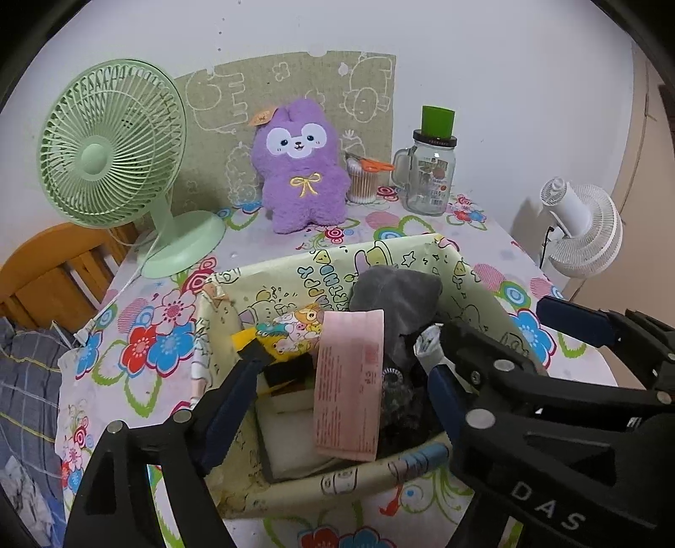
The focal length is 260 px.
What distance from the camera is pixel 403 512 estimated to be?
0.458 feet

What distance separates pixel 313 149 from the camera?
337mm

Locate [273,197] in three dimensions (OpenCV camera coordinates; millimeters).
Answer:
(-98, -142, 353)

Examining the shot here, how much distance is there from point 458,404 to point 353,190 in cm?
42.0

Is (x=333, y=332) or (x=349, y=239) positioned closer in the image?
(x=333, y=332)

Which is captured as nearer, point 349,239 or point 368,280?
point 368,280

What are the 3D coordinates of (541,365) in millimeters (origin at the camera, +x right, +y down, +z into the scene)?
(119, 42, 116)

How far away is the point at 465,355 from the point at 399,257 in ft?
0.424

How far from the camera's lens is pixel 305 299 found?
0.207 metres

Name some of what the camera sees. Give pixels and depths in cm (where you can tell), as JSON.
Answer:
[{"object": "yellow cartoon-print fabric box", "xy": [473, 291], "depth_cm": 17.1}, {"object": "pink packet", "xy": [350, 384], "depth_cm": 14.6}, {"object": "green cap", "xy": [438, 123], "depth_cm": 30.9}, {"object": "green desk fan", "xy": [114, 148]}, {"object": "purple plush", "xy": [302, 169], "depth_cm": 33.7}, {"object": "grey cloth", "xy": [397, 299], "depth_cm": 16.2}]

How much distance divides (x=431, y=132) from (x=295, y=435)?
41.9 cm

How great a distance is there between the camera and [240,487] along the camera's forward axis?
0.100m

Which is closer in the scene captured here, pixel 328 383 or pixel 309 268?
pixel 328 383

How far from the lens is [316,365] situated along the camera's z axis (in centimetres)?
16.6

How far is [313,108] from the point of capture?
1.135ft

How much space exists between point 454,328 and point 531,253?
3.161 ft

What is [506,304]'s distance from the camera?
276 millimetres

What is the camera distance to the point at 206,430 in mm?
66
